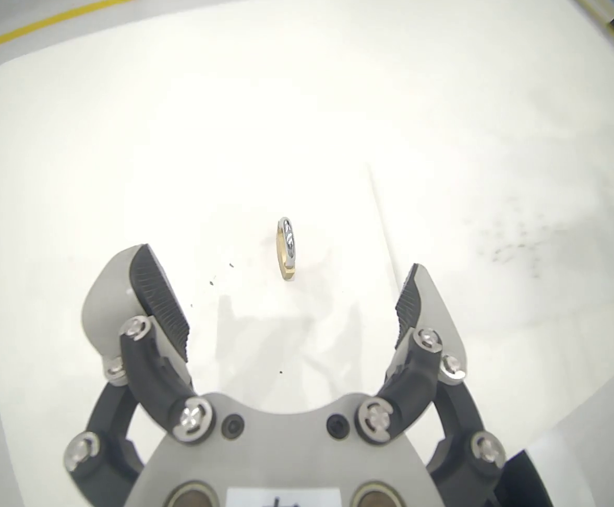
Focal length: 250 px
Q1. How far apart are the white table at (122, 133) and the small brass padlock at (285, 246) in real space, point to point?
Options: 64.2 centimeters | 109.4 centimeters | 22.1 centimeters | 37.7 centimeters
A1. 22.1 centimeters

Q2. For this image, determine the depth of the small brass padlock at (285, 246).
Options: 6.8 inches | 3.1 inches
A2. 6.8 inches

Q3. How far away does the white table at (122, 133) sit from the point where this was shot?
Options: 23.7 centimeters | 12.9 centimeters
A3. 23.7 centimeters

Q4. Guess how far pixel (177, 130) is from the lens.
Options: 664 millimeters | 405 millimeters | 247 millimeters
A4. 247 millimeters

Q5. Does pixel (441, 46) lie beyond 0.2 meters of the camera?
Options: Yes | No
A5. Yes

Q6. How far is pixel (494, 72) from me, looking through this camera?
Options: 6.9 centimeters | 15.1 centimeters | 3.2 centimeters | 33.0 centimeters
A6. 33.0 centimeters

